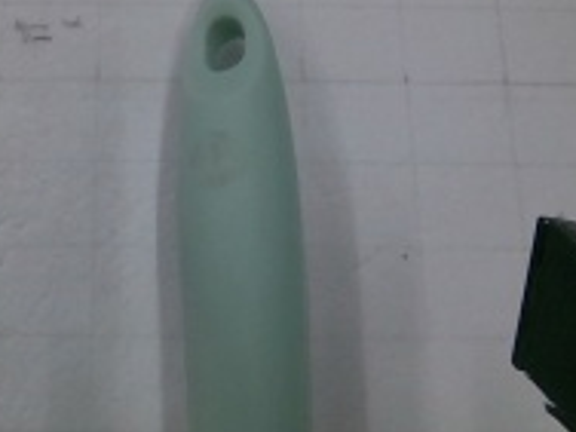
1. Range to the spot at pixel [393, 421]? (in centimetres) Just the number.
14.8
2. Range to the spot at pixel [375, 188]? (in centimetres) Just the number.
15.8
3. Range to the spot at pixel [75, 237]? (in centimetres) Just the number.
14.2
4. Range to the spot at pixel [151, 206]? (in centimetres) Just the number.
14.7
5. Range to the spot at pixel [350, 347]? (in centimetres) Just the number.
14.9
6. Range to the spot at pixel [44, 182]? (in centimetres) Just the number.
14.3
